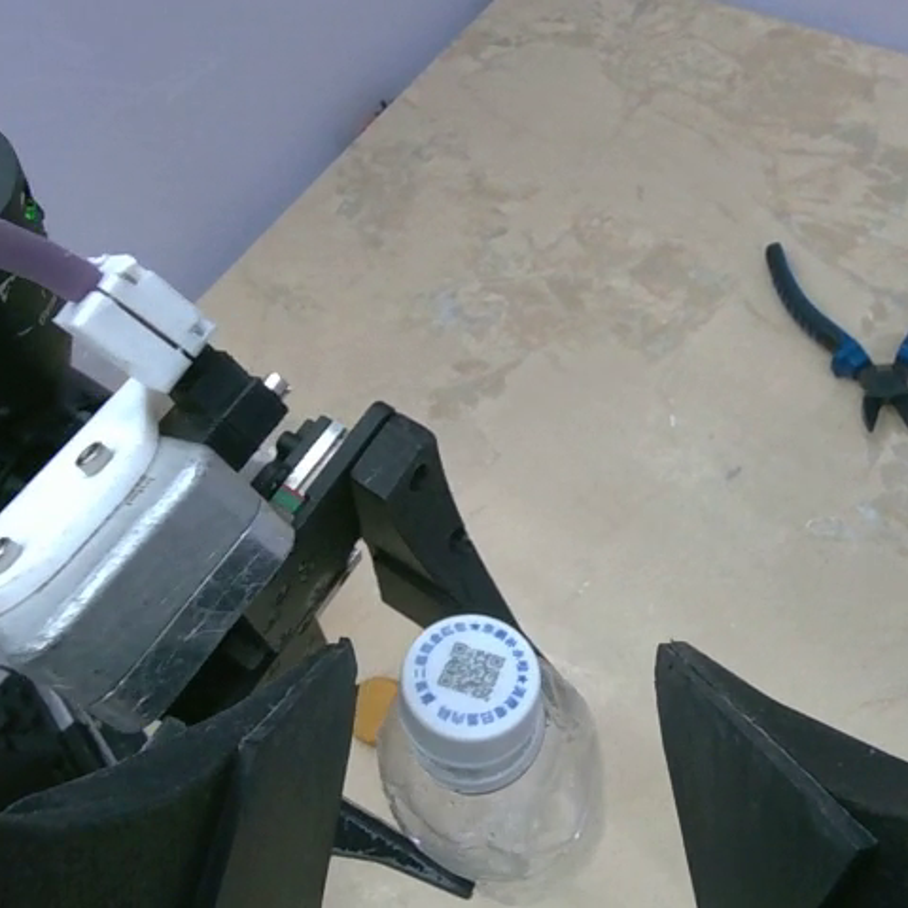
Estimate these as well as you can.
Question: Suppose the white cap at 471,714 is pushed on its right side, camera view. Does it slide toward the pliers at 884,379?
Answer: No

Question: Suppose the gripper picks items starting from the bottom of the frame and working up. Which of the pliers at 884,379 or the white cap at 471,714 does it pick second?
Answer: The pliers

Question: If a grayscale depth render shows close things white and distant things black, which would be whiter, the white cap at 471,714 or the pliers at 884,379?
Answer: The white cap

Question: Suppose you tipped the photo onto its side so its top edge faced right. Which of the pliers at 884,379 or the white cap at 471,714 would sit nearer the right edge?
Answer: The pliers

Question: If the image were rotated 180 degrees, which side of the pliers at 884,379 would the white cap at 471,714 be on, right or left?
Answer: Right

